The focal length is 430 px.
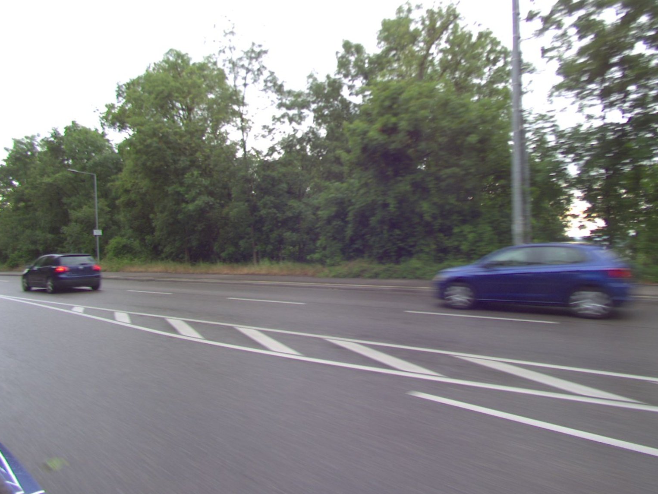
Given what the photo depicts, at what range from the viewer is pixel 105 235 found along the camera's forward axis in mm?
38394

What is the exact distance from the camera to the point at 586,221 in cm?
1402

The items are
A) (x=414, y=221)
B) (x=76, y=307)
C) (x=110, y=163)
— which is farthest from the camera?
(x=110, y=163)

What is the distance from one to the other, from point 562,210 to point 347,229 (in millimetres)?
9005

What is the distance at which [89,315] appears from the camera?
10.5 metres

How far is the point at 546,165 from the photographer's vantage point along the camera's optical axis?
14.9m

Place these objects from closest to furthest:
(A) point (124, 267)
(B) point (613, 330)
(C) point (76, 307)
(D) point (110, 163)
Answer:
(B) point (613, 330)
(C) point (76, 307)
(A) point (124, 267)
(D) point (110, 163)

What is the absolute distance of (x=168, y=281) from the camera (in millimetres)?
21469

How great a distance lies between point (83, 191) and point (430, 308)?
153 feet

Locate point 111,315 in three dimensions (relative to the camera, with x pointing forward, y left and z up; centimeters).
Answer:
(1037, 513, -157)

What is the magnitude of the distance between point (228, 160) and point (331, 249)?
31.5 ft

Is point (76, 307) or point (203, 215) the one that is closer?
point (76, 307)

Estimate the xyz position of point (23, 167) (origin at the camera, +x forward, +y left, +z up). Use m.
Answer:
(47.22, 32.74, 8.34)

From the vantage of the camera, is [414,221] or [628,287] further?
[414,221]

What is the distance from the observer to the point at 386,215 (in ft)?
57.0

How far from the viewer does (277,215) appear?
2306 cm

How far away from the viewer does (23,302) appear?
46.8 feet

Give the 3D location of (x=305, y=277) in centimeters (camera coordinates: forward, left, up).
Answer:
(1930, 102, -134)

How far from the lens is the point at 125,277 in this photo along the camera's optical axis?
2654 centimetres

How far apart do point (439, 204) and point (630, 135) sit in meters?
6.49

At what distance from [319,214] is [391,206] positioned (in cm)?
792

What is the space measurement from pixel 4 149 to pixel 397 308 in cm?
5502
